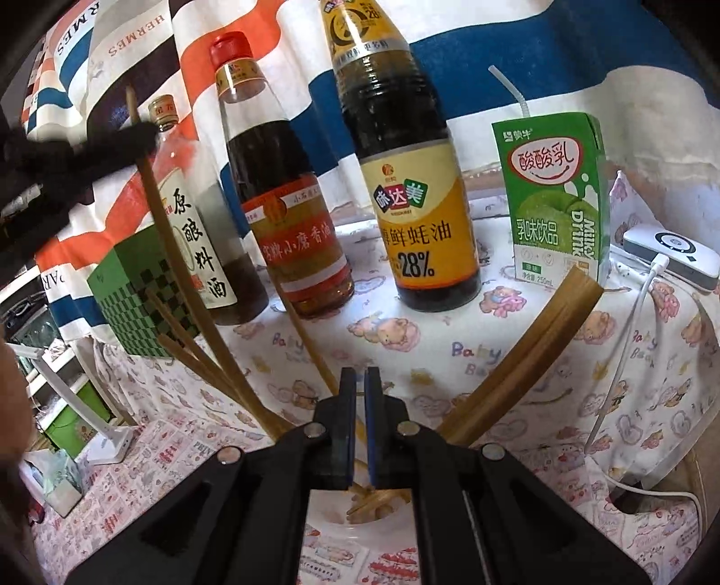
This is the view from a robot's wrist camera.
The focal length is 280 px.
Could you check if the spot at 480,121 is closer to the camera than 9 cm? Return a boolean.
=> false
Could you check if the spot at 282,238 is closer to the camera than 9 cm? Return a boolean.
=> false
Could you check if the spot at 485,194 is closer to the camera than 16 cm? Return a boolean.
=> false
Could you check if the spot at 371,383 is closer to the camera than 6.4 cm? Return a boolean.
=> false
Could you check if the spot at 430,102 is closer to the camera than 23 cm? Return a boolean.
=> true
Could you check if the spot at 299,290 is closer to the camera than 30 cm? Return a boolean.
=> true
